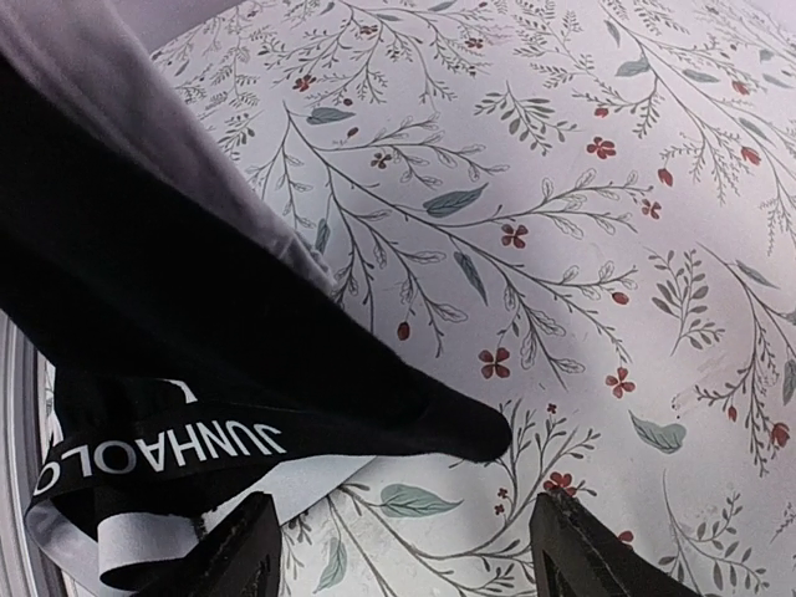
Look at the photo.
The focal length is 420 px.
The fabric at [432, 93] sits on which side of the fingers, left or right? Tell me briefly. Confirmed: right.
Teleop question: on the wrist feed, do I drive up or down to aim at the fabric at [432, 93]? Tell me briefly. Looks like up.
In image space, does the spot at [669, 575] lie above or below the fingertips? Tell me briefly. In the photo, the spot at [669, 575] is below the fingertips.
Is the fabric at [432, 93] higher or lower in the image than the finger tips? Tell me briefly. The fabric at [432, 93] is higher in the image.
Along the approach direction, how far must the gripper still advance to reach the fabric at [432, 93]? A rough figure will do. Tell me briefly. I'd say 214 millimetres.
